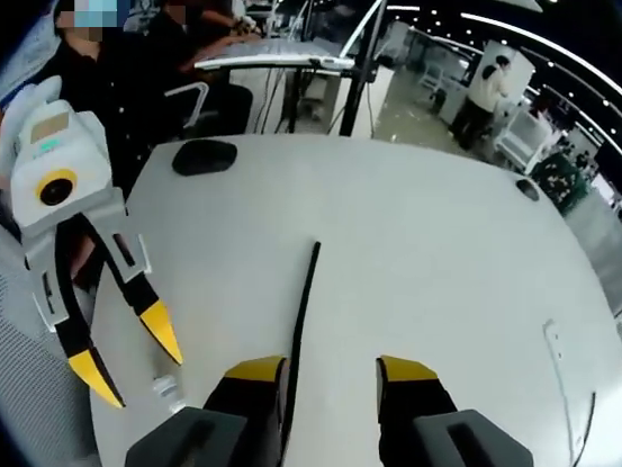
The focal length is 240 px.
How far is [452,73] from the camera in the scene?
327.4 centimetres

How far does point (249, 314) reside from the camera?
19.7 cm

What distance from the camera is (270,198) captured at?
0.963ft

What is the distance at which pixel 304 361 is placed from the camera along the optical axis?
17.6cm

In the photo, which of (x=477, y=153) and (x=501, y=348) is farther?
(x=477, y=153)

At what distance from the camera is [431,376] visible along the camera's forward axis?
0.08 m

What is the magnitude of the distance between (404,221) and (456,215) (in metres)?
0.12

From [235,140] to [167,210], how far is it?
18.3cm

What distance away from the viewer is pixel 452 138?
2732 mm

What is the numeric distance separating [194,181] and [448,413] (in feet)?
1.14

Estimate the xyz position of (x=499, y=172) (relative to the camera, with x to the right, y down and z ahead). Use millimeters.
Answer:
(566, -193, 536)

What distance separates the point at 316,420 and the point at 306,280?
0.13 m

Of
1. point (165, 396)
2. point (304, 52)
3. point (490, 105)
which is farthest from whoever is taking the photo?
point (490, 105)

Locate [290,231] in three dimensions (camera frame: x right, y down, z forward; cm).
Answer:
(-2.2, -0.3, 26.5)

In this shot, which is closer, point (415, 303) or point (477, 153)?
point (415, 303)

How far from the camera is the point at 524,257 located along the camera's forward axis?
1.011 feet

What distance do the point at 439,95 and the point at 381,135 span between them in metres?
2.27

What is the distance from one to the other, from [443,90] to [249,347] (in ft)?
14.73

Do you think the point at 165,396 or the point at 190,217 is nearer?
the point at 165,396

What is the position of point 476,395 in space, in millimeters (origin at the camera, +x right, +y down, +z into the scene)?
(169, 166, 157)

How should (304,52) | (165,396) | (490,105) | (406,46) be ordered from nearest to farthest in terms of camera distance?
(165,396)
(304,52)
(490,105)
(406,46)

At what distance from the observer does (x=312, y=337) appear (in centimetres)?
19.2

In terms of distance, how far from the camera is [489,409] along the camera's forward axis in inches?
5.69
